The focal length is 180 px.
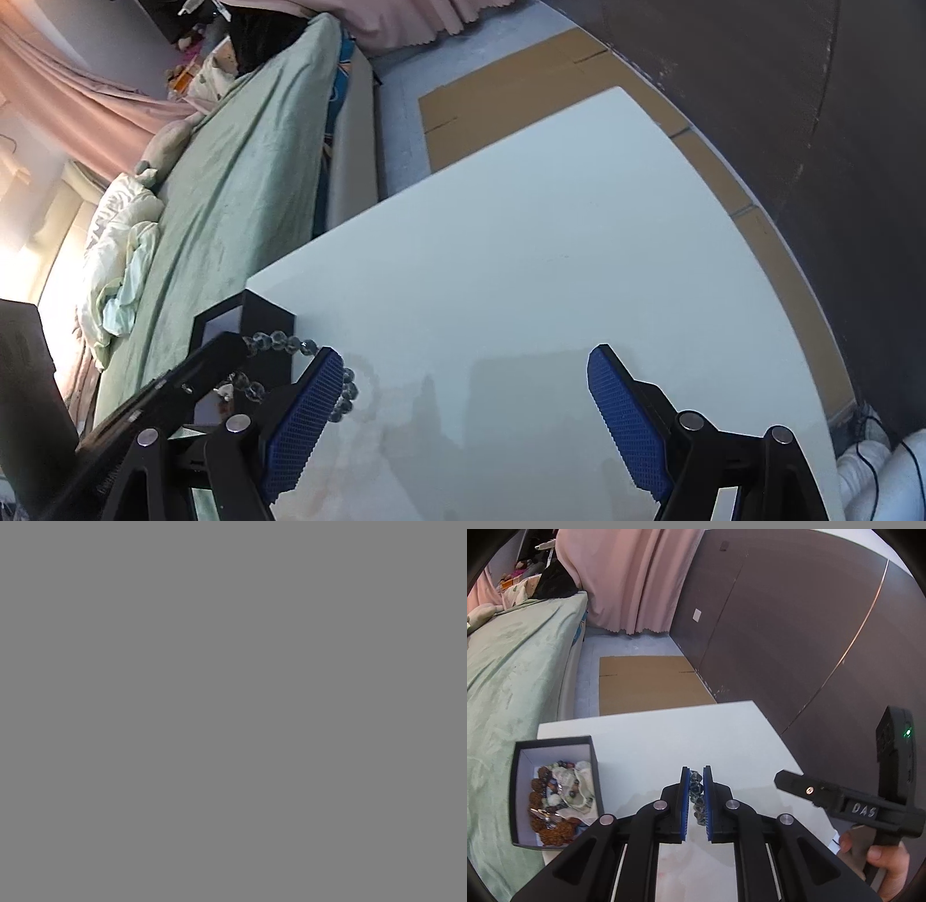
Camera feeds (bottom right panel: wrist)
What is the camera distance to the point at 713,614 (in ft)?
3.231

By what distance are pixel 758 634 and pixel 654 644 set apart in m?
0.977

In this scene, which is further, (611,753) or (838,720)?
(838,720)

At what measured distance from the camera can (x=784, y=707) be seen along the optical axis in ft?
2.262

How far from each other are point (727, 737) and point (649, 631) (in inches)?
64.58

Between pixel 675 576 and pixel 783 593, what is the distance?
0.980 meters

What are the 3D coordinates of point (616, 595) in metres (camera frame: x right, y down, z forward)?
(-0.631, -1.026, 1.014)

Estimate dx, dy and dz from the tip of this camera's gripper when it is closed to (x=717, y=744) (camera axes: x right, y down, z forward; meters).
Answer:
(0.036, -0.003, 0.163)

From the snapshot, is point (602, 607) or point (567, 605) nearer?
point (567, 605)

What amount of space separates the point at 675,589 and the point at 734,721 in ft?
4.729

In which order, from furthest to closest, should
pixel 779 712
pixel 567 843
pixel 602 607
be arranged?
1. pixel 602 607
2. pixel 779 712
3. pixel 567 843

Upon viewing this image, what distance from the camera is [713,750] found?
11.07 inches

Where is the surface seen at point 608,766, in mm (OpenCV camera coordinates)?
(-116, 54, 209)

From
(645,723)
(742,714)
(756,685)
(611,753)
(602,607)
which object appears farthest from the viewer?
(602,607)

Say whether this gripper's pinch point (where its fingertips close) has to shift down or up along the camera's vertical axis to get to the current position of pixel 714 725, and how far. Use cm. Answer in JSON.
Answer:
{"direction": "up", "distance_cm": 3.4}

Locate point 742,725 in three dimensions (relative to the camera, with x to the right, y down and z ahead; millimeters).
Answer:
(90, 0, 341)

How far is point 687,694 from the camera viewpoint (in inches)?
42.43

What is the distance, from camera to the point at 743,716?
36.2cm

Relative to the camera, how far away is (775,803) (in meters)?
0.247

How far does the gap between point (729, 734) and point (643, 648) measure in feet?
4.216

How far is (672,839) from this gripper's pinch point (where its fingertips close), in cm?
7.1

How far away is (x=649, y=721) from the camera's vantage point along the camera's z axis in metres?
0.280

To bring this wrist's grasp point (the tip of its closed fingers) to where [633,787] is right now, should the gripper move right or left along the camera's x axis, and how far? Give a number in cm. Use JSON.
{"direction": "left", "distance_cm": 7.9}

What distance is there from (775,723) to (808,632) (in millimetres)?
428

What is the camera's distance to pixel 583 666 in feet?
3.186

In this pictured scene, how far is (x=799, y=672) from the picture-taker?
0.599 m

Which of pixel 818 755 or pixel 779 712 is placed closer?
pixel 818 755
